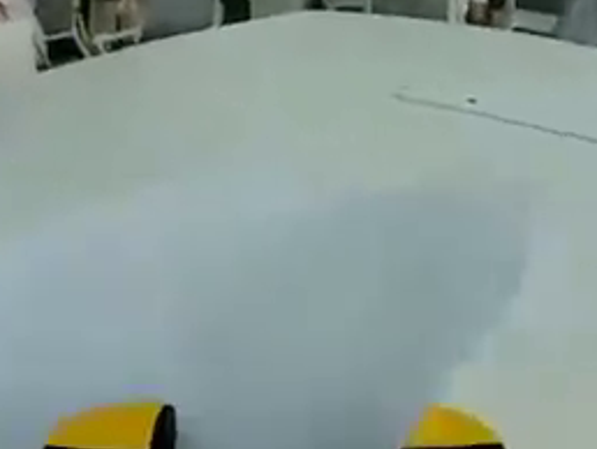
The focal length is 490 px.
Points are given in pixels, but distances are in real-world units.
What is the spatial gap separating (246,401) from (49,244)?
4.98 inches

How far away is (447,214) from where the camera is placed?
0.723 ft

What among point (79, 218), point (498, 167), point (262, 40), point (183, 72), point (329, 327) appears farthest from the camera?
point (262, 40)

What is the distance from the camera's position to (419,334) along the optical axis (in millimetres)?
152

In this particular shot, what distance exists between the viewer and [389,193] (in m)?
0.24

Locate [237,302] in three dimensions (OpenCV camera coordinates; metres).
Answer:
(-0.021, 0.027, 0.168)

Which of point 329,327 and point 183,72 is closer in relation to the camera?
point 329,327

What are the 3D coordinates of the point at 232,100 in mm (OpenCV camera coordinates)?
(-54, -102, 391)

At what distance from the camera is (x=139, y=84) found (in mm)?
462

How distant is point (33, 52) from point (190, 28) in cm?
77.7

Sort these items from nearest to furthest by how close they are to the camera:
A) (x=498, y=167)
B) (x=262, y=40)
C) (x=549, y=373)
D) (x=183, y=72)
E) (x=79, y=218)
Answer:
(x=549, y=373) < (x=79, y=218) < (x=498, y=167) < (x=183, y=72) < (x=262, y=40)

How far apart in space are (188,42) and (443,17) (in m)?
1.68

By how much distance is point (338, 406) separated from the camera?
0.13 m

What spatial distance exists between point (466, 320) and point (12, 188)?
249 millimetres

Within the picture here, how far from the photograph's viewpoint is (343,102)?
0.38 m

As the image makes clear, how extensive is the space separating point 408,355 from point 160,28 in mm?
2488

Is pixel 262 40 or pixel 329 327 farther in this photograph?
pixel 262 40

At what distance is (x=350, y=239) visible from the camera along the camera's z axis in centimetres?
20.3

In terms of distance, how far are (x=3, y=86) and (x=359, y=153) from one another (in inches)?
18.52

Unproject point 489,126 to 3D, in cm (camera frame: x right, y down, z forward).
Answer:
(14.0, -7.0, 33.2)

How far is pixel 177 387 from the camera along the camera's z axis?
0.438 feet

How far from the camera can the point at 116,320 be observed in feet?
0.52

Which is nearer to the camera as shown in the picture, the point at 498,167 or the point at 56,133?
the point at 498,167
